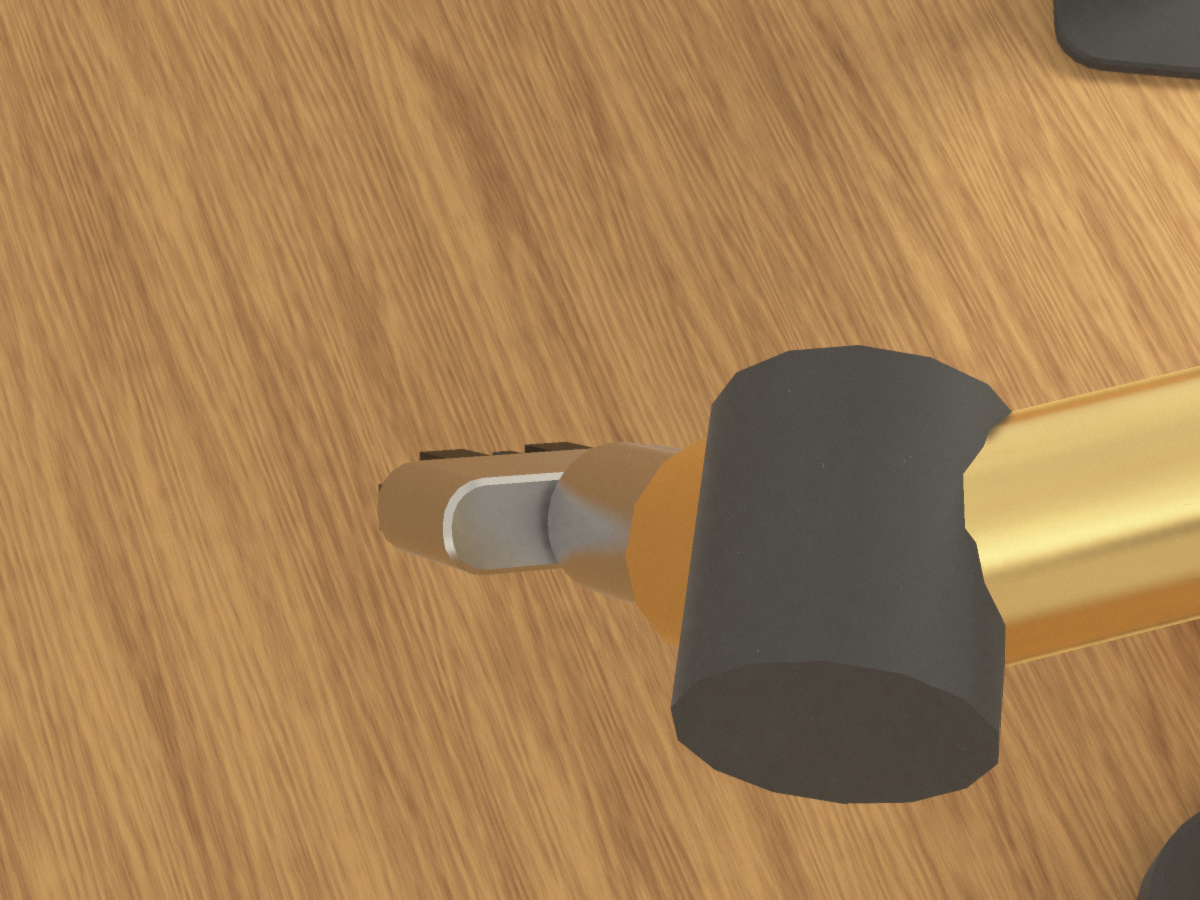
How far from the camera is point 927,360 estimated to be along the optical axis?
29.64 inches

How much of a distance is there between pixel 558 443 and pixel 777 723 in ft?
0.860

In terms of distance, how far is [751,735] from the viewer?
749mm

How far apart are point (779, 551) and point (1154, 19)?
887 mm

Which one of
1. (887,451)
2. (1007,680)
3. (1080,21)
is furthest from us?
(1080,21)

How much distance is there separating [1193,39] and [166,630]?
2.175ft

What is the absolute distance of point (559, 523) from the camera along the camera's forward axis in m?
0.874

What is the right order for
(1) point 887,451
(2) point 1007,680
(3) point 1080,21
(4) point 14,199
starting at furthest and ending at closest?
(3) point 1080,21, (4) point 14,199, (2) point 1007,680, (1) point 887,451

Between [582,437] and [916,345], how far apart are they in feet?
0.609

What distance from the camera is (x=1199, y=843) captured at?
4.121 ft

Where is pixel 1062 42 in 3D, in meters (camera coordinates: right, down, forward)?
(0.258, -0.227, 1.520)

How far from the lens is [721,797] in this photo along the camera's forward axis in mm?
1284

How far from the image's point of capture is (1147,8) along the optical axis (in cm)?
153.3

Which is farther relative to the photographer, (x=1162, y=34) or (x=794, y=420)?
(x=1162, y=34)

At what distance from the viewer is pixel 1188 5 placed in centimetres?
153.7

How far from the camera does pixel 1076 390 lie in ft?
4.641

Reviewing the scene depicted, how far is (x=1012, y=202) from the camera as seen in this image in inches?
57.89

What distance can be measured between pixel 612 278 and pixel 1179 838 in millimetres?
409

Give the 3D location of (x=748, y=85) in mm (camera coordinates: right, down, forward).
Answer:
(81, -200, 1494)

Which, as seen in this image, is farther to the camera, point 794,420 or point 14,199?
point 14,199

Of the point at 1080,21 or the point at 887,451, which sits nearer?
the point at 887,451

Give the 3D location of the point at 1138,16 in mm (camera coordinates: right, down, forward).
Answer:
(302, -243, 1530)

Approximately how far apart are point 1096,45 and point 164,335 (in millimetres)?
541
